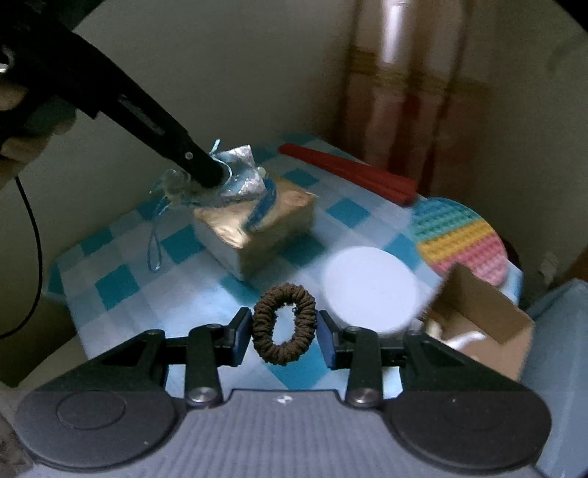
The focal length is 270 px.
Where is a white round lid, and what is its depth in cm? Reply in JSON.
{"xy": [370, 289], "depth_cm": 24.2}
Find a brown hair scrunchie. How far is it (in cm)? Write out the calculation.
Pixel: (286, 294)
Edge pixels: (280, 364), (288, 283)
Apparent size = sqrt((288 - 280)^2 + (364 - 283)^2) = 81 px
True size: about 4.4 cm
Distance from the camera = focal length * true size / apparent size = 270 * 4.4 / 81 = 14.7 cm
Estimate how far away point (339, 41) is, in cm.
47.5
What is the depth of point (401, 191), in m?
0.430
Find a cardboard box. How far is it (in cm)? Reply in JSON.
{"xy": [468, 304], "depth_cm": 27.8}
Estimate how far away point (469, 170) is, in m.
0.873
